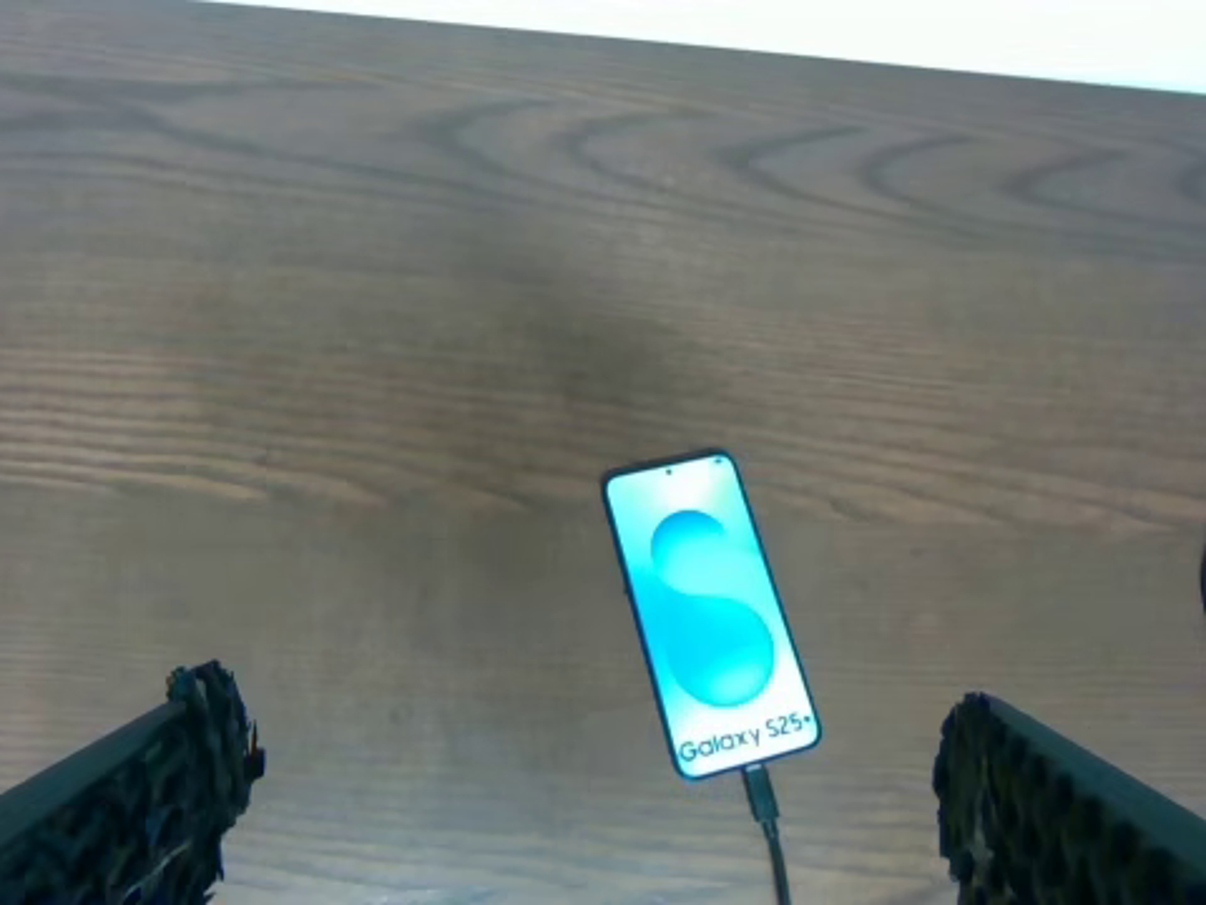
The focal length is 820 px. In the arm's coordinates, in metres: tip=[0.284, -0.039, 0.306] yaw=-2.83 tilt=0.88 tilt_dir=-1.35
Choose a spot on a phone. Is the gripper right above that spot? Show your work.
Phone: at (742, 720)
Going straight down, the gripper lands at: (511, 795)
Gap right in the picture ≈ 0.110 m
Gap up in the picture ≈ 0.036 m
Picture right, in the arm's axes = (cos(yaw), sin(yaw)) = (cos(-2.83), sin(-2.83)) = (-0.952, -0.307)
Picture up, in the arm's axes = (-sin(yaw), cos(yaw)) = (0.307, -0.952)
Move = gap right * picture right + gap up * picture up = 0.110 * (-0.952, -0.307) + 0.036 * (0.307, -0.952) = (-0.094, -0.068) m
New position = tip + move = (0.284, -0.039) + (-0.094, -0.068) = (0.190, -0.107) m
Distance to move = sqrt((-0.094)^2 + (-0.068)^2) = 0.116 m
Lined up (within 0.02 m)? 0.116 >= 0.02, so no
